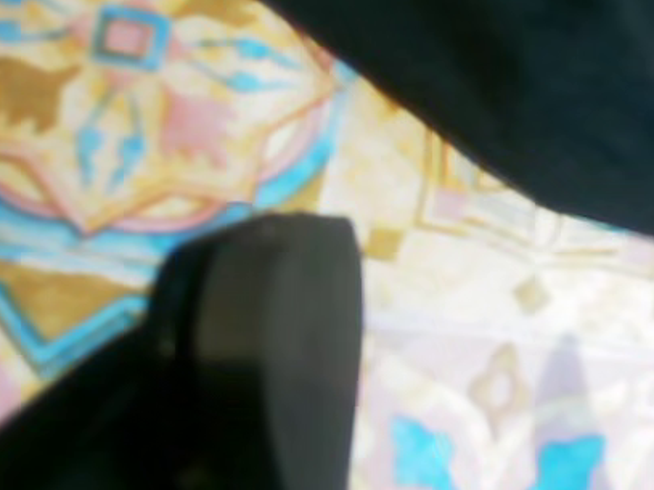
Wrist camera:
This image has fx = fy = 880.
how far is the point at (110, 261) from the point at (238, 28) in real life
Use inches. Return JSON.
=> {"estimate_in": 2.0}
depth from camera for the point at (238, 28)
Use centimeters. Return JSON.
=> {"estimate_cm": 18.5}
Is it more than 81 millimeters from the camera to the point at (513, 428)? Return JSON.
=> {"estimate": true}
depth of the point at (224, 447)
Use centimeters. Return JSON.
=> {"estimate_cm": 8.5}
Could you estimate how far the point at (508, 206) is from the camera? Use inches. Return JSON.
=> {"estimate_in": 7.1}
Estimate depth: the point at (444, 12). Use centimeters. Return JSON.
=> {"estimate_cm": 18.6}
